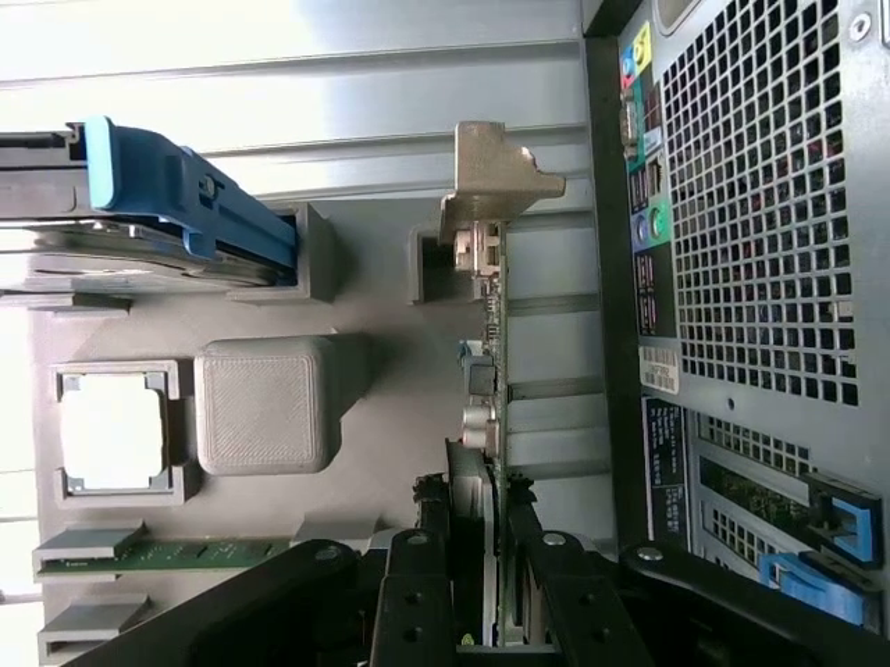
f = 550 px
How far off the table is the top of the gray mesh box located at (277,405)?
about 0.142 m

